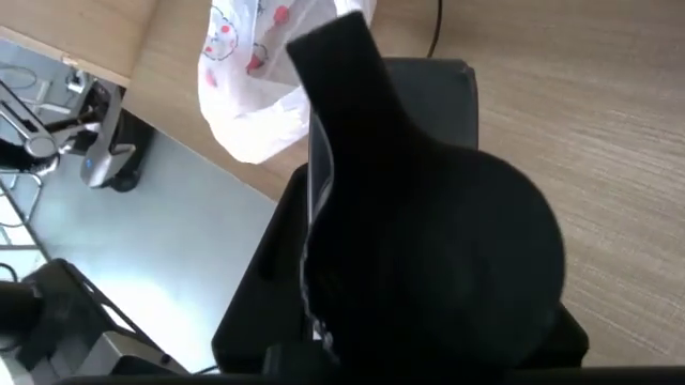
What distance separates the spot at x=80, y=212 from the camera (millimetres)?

around 2225 millimetres

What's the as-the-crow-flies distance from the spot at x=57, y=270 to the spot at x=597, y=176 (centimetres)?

around 68.5 centimetres

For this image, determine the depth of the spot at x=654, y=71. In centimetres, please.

around 29.3 centimetres

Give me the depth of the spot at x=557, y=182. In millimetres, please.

around 315 millimetres

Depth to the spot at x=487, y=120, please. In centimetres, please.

around 35.7 centimetres

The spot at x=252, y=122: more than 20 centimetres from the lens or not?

yep

